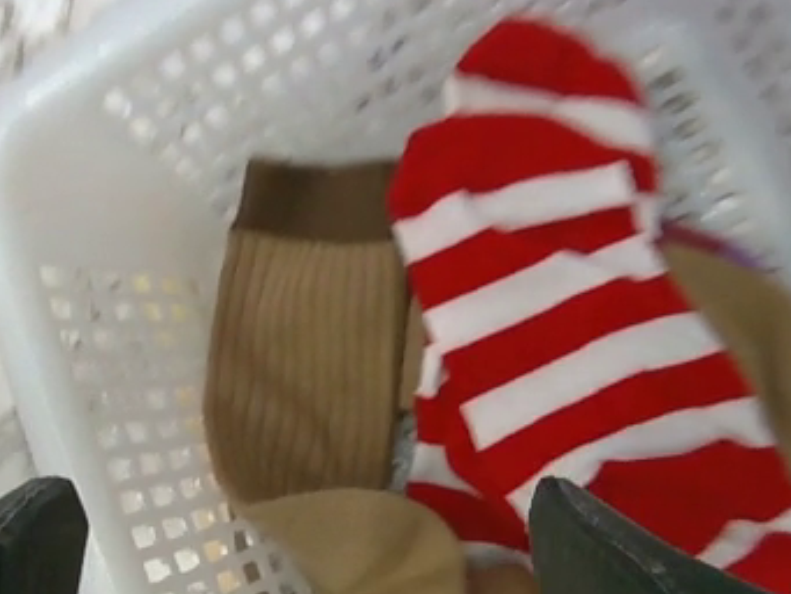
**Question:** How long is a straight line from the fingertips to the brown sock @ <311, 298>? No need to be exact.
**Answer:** Right now, the brown sock @ <311, 298> is 173 mm from the gripper tips.

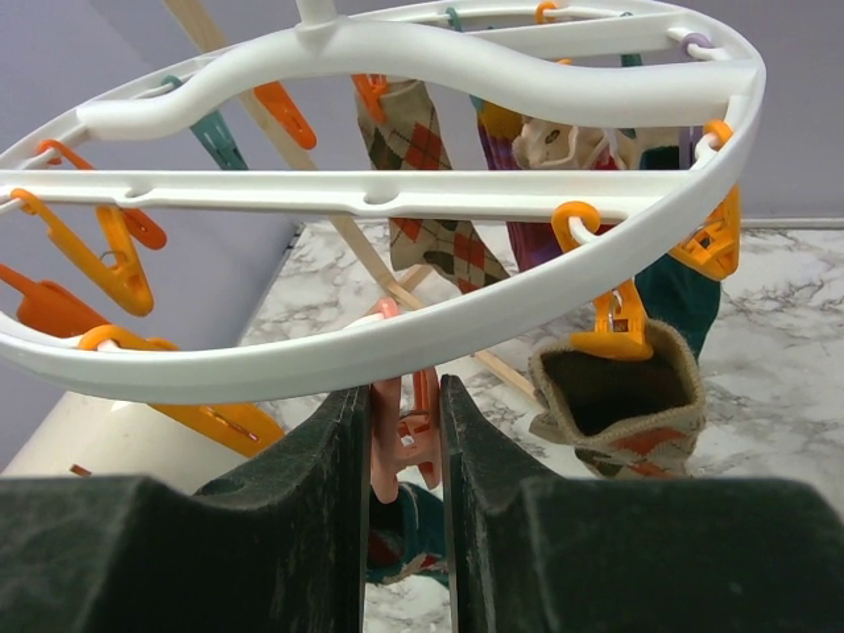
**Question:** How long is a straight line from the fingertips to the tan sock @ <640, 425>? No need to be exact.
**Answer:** Right now, the tan sock @ <640, 425> is 89 mm from the gripper tips.

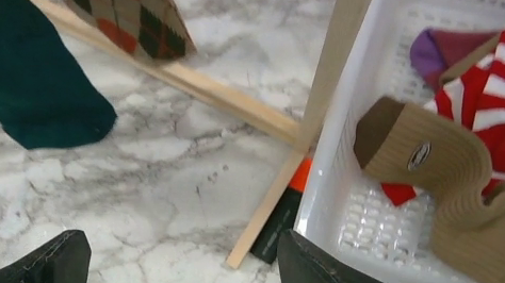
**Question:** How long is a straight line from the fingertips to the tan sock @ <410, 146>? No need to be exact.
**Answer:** Right now, the tan sock @ <410, 146> is 268 mm from the gripper tips.

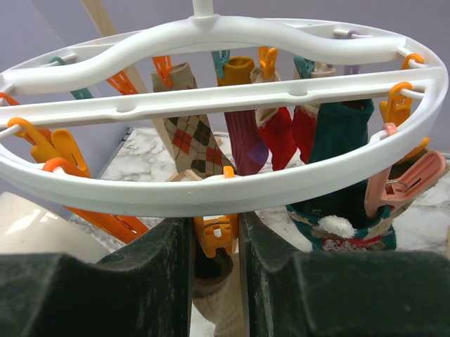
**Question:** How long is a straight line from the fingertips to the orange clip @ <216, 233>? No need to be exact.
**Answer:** Right now, the orange clip @ <216, 233> is 17 mm from the gripper tips.

